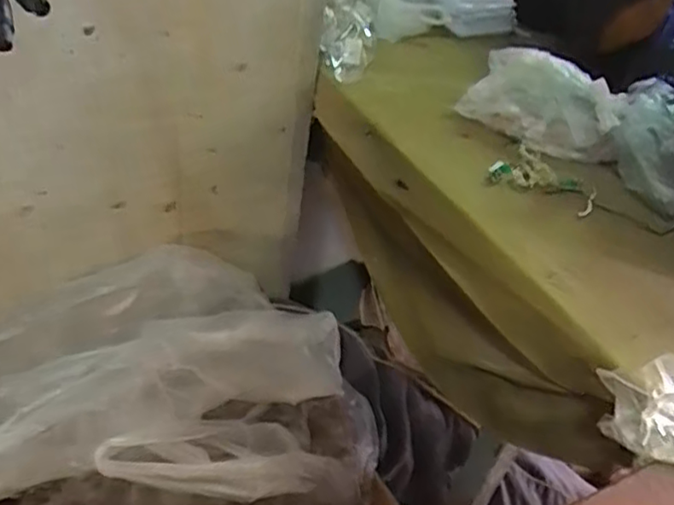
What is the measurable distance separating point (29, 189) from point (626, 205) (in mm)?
572

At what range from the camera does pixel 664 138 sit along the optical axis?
583mm

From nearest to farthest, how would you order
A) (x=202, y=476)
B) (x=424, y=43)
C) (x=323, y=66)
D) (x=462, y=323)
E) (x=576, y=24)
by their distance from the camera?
(x=202, y=476) → (x=462, y=323) → (x=323, y=66) → (x=424, y=43) → (x=576, y=24)

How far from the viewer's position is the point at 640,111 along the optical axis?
58.2cm

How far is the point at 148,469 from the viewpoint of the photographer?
520mm

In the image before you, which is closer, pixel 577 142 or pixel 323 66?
pixel 577 142

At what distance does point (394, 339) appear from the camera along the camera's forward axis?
1234 mm

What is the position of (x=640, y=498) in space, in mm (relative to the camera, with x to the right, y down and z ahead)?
(191, 155, 413)

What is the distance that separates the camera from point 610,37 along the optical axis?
77.2 centimetres

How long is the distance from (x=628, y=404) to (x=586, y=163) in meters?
0.29

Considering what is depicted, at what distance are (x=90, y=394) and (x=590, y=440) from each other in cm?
45.4

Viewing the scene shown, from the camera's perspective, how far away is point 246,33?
0.65 metres

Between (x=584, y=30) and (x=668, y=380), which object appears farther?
(x=584, y=30)

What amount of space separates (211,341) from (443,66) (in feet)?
1.39

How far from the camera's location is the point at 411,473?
87.3 centimetres

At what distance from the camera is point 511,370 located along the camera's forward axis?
0.55 metres

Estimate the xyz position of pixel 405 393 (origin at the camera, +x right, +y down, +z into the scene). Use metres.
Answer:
(0.093, 0.192, 0.890)

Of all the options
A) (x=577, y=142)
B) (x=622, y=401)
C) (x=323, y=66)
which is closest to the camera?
(x=622, y=401)

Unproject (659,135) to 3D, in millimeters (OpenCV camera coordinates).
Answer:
(287, -104, 583)

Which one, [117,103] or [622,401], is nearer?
[622,401]

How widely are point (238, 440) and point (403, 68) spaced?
17.64 inches

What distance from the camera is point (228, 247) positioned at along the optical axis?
0.81 meters

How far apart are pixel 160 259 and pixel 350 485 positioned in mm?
317
